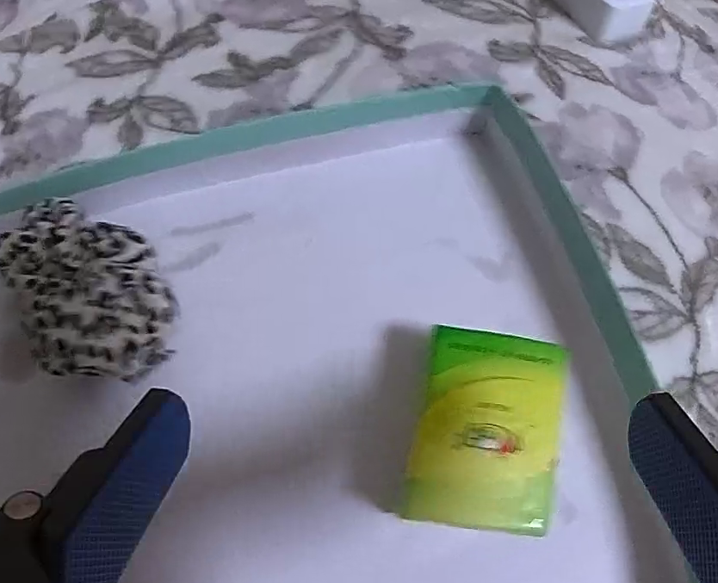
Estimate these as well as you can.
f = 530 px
Q1. closer one? the spot at pixel 347,344 / the spot at pixel 614,107
A1. spot at pixel 347,344

Q2. Say how far the spot at pixel 614,107 is from the spot at pixel 133,388. [centimeters] Just the number.
A2. 26

Q3. Answer this for the image: the spot at pixel 474,567 closer to the camera than the spot at pixel 133,388? Return a boolean.
A3. True

Q4. Give an estimate of the distance between the spot at pixel 244,394 and the spot at pixel 474,567. [centimeters] Just the number.
A4. 10

Q5. Who's farther from the camera here, the spot at pixel 368,447 or the spot at pixel 275,228?
A5. spot at pixel 275,228

Q6. Guess how far the spot at pixel 244,394 is from the lens. [centimeters] Just the number.
A6. 18

